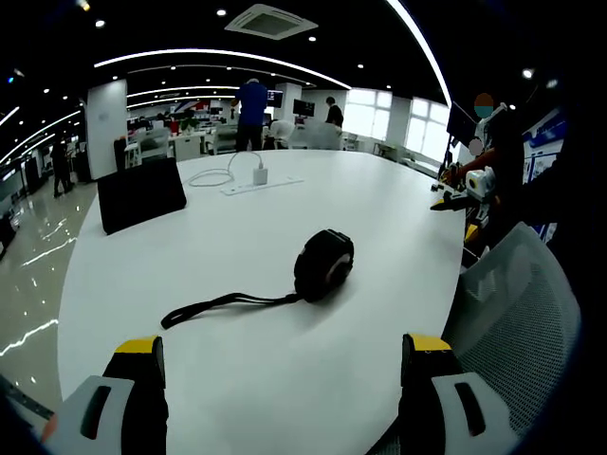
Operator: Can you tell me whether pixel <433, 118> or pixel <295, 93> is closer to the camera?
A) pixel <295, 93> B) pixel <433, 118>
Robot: B
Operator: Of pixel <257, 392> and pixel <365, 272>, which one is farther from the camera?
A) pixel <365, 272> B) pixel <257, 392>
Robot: A
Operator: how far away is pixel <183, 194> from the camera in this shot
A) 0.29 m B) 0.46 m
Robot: B
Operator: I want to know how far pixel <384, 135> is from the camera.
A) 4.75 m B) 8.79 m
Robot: A
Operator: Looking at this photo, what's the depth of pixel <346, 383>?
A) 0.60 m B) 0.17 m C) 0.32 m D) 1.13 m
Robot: B
